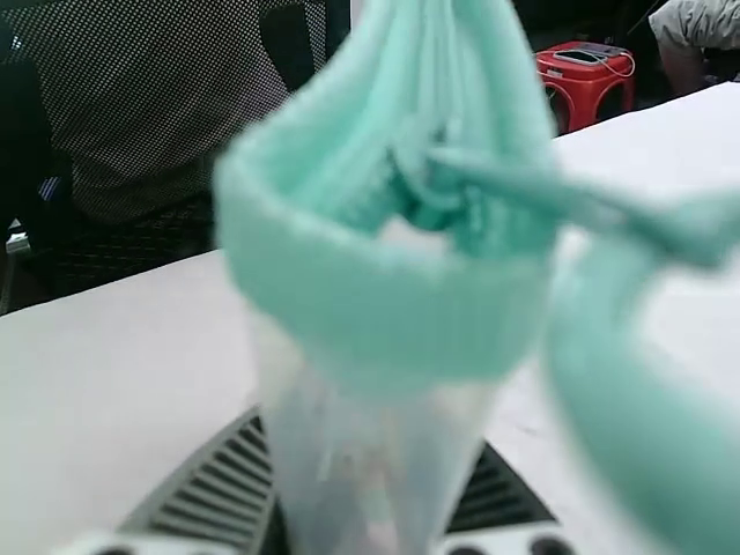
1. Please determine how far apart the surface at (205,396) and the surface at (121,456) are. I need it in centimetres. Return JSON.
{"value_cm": 4.9}
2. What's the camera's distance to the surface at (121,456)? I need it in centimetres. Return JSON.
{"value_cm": 26.3}
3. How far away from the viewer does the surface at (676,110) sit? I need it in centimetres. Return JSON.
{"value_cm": 52.7}
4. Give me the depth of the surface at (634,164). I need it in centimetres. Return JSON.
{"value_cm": 45.3}
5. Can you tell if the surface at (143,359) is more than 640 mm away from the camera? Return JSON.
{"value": false}
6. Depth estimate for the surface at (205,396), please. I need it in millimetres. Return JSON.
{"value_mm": 289}
